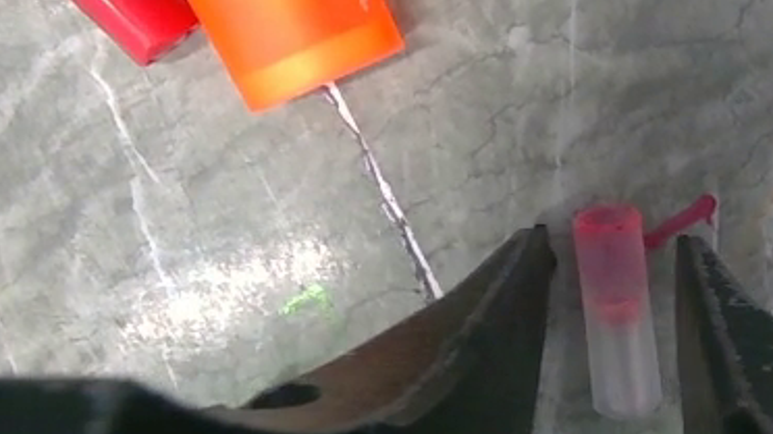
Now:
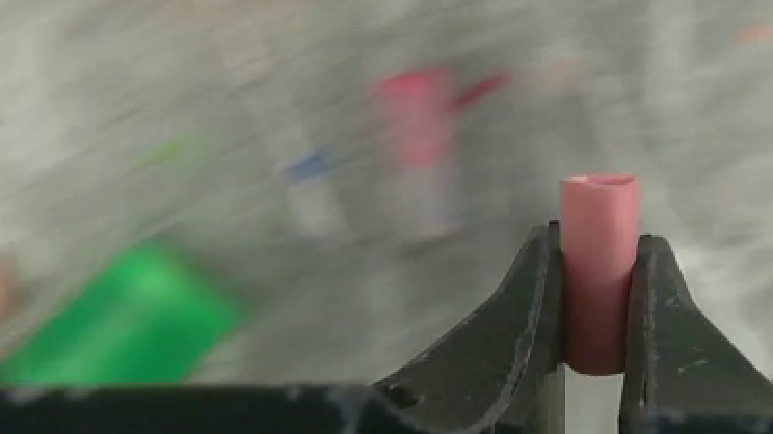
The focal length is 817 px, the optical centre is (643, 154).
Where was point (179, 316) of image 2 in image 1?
out of view
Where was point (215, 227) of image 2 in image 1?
hidden
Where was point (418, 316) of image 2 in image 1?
out of view
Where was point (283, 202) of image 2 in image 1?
hidden
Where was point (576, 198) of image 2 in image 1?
moved
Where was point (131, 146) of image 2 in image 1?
[266, 297]
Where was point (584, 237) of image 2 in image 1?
moved
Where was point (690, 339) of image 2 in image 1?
on the gripper
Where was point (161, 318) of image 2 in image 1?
out of view
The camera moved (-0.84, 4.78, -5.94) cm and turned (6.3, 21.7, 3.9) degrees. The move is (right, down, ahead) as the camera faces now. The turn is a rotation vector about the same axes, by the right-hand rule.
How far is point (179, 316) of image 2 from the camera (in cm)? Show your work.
Same point in image 1: out of view, so can't triangulate
Depth by eye ≈ 16.0 cm
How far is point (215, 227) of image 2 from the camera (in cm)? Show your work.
Same point in image 1: hidden, so can't triangulate
Depth by eye ≈ 17.6 cm
